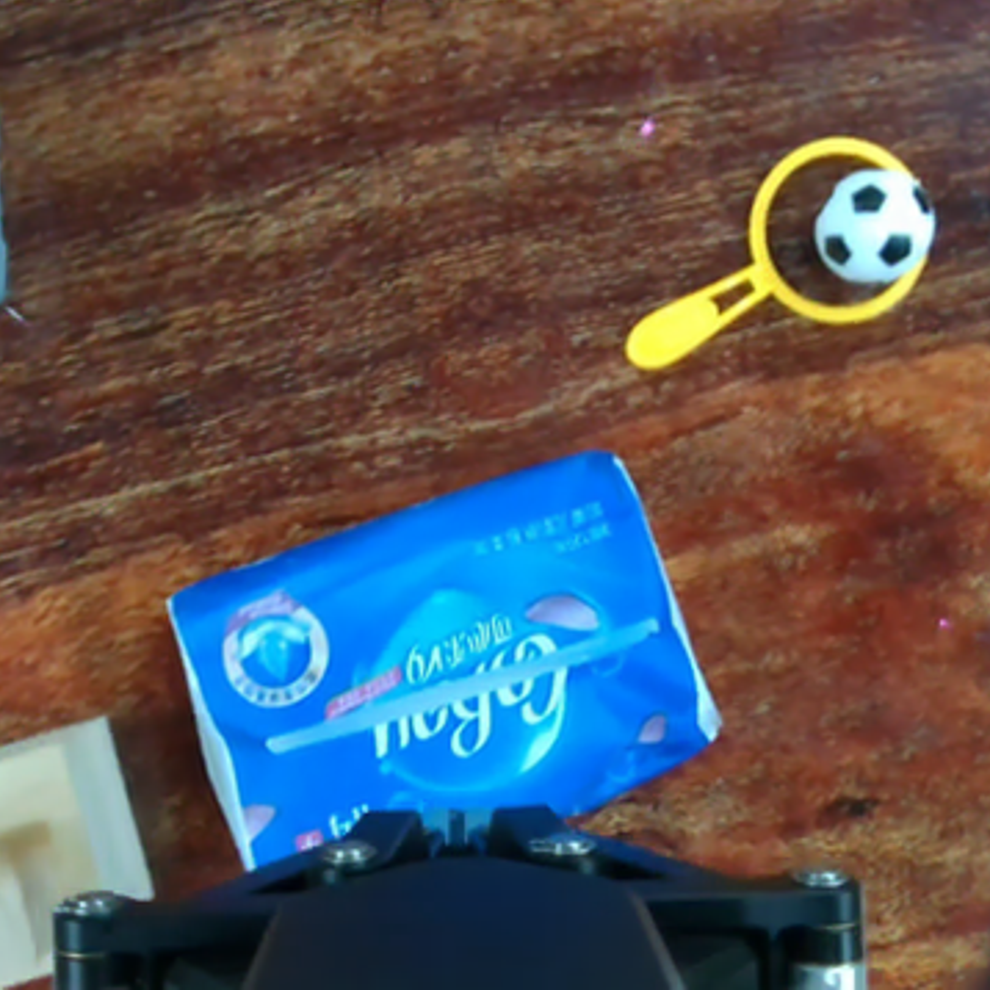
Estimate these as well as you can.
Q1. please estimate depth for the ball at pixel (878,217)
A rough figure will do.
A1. 0.39 meters

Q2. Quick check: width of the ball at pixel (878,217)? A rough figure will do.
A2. 0.03 meters

